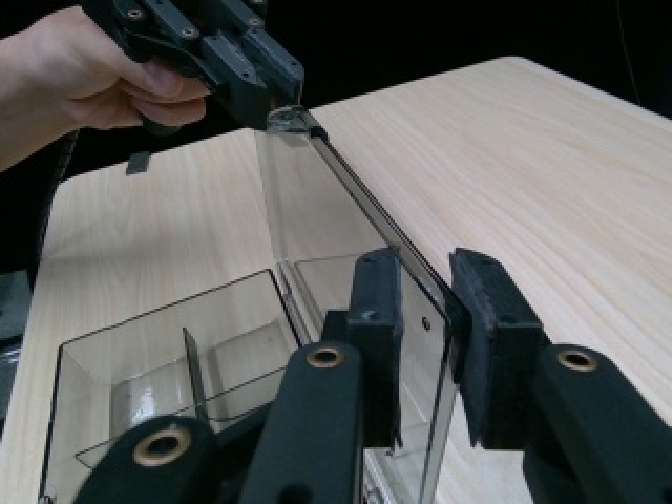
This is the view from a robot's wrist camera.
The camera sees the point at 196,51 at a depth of 22.2 centimeters.
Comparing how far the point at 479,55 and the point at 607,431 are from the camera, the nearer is the point at 607,431.
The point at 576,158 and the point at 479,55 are 87.4 centimeters apart.
